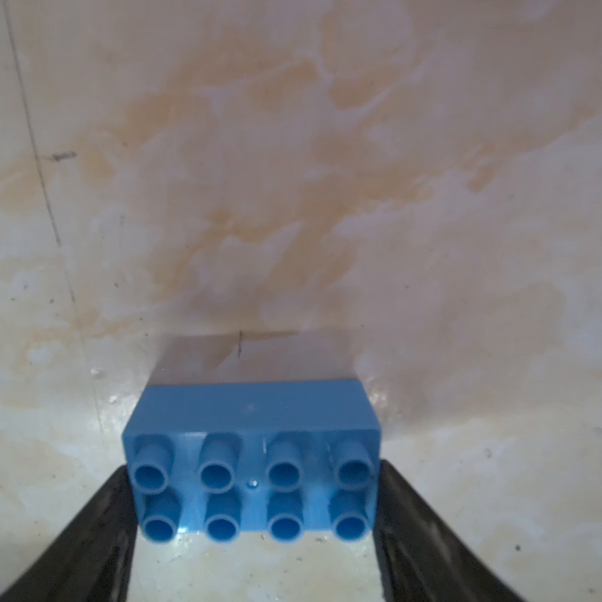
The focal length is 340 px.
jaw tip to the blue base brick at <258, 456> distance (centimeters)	1.7
